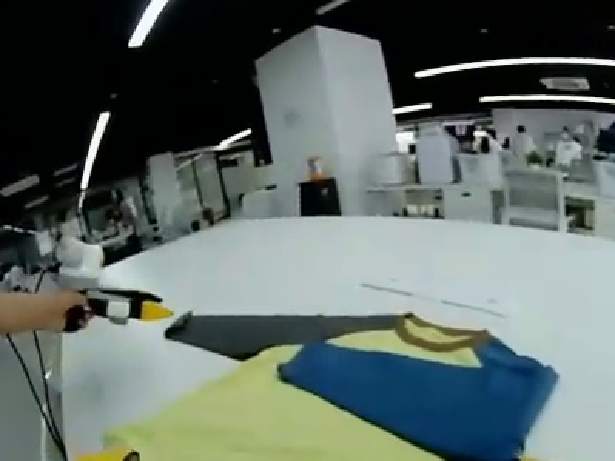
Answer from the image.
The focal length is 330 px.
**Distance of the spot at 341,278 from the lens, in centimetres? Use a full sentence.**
In camera coordinates, the spot at 341,278 has a depth of 68.0 centimetres.

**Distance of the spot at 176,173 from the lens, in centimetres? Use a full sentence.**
In camera coordinates, the spot at 176,173 has a depth of 570.9 centimetres.

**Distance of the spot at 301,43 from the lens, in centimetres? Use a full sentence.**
In camera coordinates, the spot at 301,43 has a depth of 299.6 centimetres.

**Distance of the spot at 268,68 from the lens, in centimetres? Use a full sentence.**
In camera coordinates, the spot at 268,68 has a depth of 337.8 centimetres.

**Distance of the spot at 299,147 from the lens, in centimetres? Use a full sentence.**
In camera coordinates, the spot at 299,147 has a depth of 335.8 centimetres.

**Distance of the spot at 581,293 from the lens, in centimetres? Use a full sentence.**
In camera coordinates, the spot at 581,293 has a depth of 41.2 centimetres.

